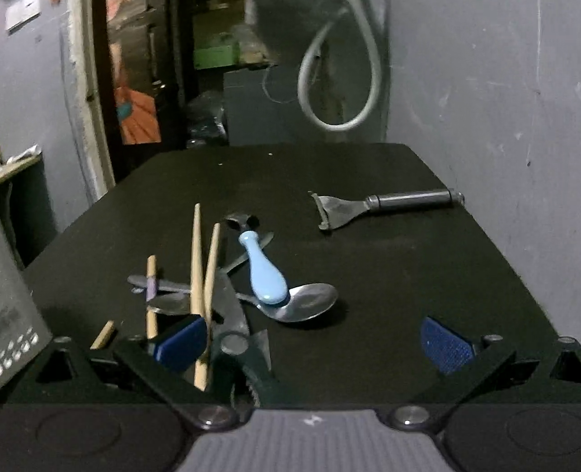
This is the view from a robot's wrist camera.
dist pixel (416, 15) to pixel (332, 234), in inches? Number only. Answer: 15.8
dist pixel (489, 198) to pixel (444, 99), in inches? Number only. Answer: 6.5
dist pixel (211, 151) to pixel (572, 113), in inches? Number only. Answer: 20.8
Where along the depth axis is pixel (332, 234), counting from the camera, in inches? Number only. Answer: 11.6
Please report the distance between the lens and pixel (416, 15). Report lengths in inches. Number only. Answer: 16.5
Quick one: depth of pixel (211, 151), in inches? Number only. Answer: 22.2
